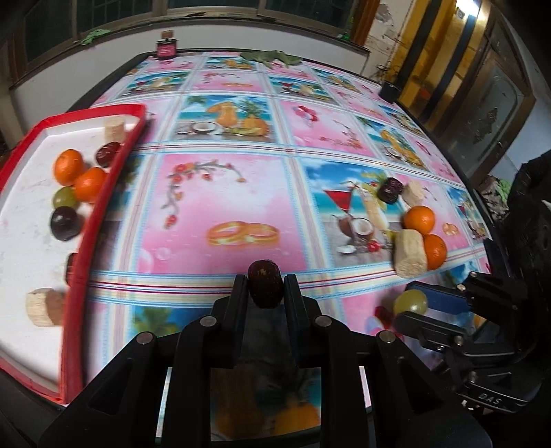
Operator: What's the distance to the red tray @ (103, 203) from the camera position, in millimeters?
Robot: 129
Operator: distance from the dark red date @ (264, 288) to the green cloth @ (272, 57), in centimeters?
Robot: 60.4
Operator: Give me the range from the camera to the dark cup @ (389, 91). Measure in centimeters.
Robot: 46.4
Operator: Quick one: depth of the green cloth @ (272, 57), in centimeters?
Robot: 45.2
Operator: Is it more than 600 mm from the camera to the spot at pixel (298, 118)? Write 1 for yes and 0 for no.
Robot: 0
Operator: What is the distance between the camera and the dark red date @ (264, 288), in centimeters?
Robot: 11.7
